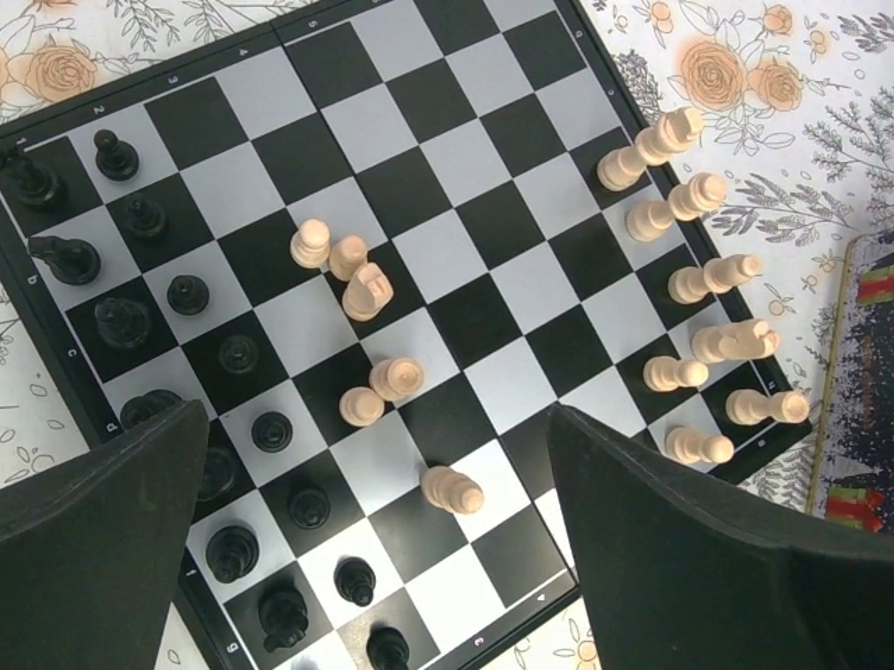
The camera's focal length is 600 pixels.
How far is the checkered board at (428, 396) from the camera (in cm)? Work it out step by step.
True size ≈ 27.7 cm
Endpoints: (233, 38), (548, 615)
Size in pixels = √((548 − 233)² + (615 − 38)²) = 657 px
Distance from the camera = focal length × true size / size in pixels = 600 × 27.7 / 657 = 25.3 cm
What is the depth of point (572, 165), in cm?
27.4
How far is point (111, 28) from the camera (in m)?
0.258
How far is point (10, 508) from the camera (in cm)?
8.3
